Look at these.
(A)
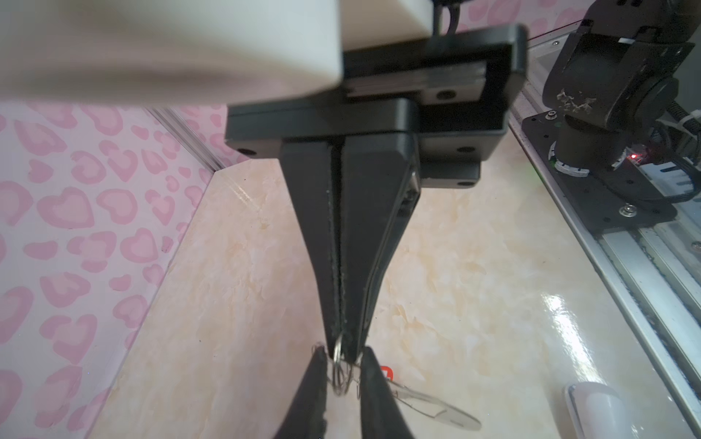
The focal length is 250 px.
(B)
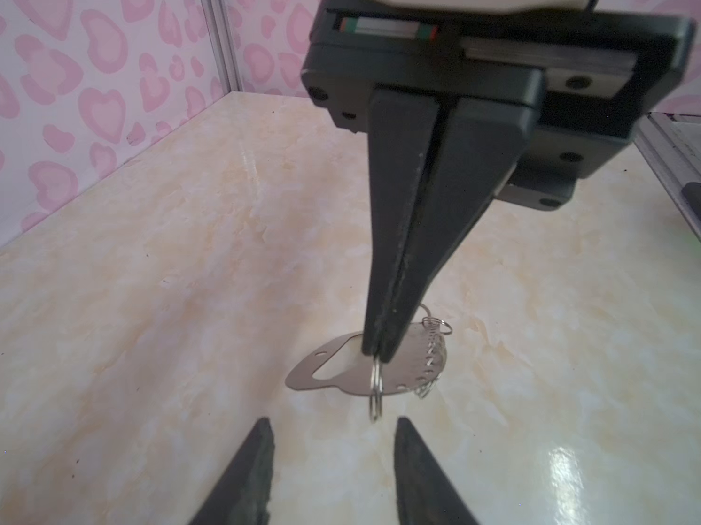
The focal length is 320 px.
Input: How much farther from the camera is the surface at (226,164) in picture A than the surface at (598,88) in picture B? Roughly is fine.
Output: 0.67 m
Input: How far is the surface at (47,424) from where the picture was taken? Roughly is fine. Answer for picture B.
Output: ~0.21 m
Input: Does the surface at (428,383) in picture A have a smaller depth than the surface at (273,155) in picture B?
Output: yes
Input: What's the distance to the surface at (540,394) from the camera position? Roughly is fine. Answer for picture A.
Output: ~0.22 m
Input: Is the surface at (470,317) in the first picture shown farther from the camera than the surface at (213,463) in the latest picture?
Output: yes
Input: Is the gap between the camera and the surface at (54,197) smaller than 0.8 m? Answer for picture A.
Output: yes
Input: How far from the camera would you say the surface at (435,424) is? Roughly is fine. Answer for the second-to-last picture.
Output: ~0.24 m
